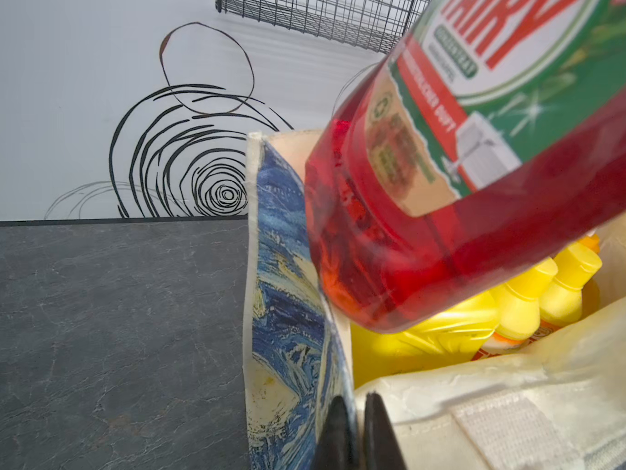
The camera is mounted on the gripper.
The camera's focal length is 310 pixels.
What's the distance to the red bottle at 538,181 from the camera position?
=> 6.1 cm
How far is the red bottle at 538,181 displaced vertically from the end effector's aim, in the end effector frame?
=> 6.9 cm up
Relative to my fingertips, how far to the side is the red bottle at 538,181?
=> 3.6 cm to the right
